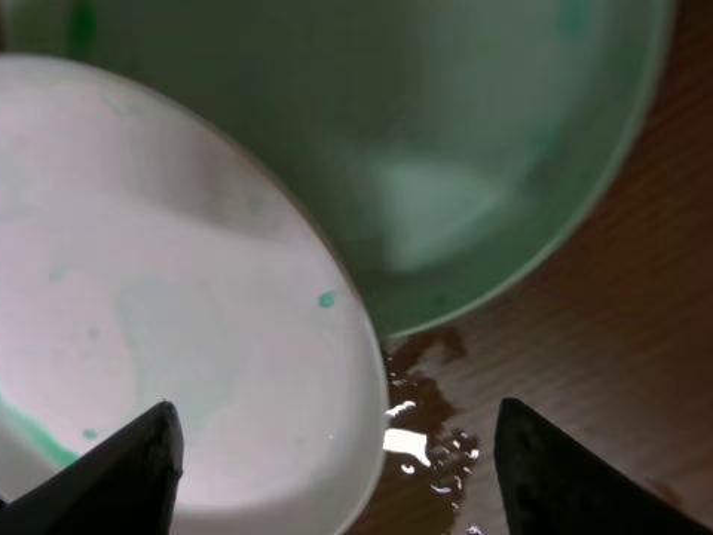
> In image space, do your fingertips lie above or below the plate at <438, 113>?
The fingertips appear below the plate at <438, 113> in the 2D image.
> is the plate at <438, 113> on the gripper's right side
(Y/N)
Y
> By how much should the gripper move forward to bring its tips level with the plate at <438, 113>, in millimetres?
Something like 85 millimetres.
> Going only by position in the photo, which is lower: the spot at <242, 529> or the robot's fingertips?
In the photo, the spot at <242, 529> appears lower than the robot's fingertips.
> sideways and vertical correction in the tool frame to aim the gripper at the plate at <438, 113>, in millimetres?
It's 34 millimetres to the right and 52 millimetres up.
